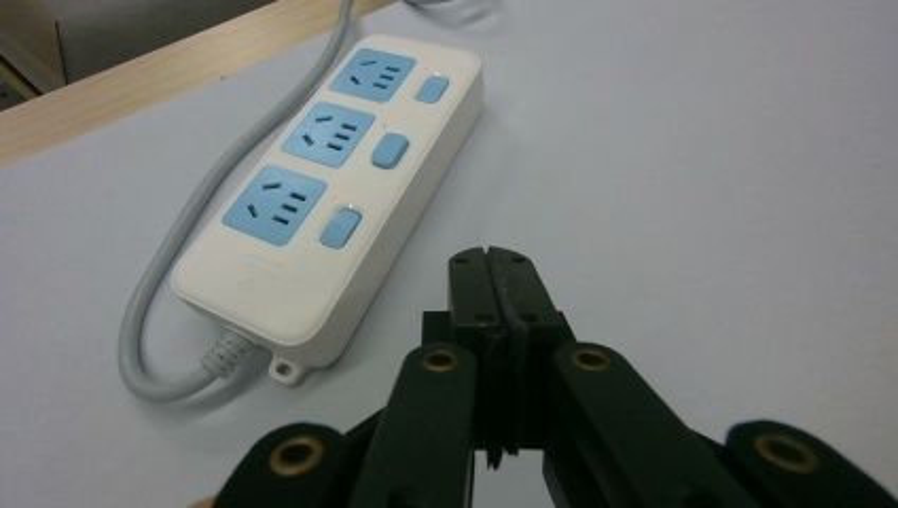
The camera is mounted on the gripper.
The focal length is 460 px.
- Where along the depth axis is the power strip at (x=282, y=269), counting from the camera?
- around 17.5 cm
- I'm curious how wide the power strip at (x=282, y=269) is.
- around 7.7 cm
